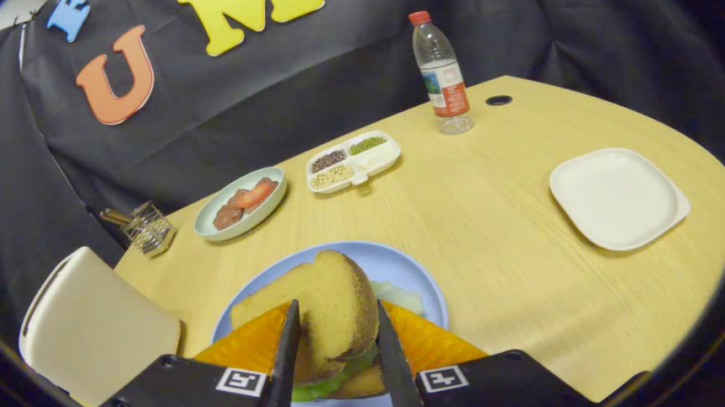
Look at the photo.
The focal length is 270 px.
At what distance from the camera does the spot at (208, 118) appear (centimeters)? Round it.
roughly 62 centimeters
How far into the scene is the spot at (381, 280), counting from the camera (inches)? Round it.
roughly 8 inches
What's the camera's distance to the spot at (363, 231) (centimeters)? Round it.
roughly 30 centimeters
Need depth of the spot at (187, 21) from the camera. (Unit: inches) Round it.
roughly 18 inches
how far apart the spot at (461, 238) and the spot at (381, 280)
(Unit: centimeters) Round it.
roughly 9 centimeters
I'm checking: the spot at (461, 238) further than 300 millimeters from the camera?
no
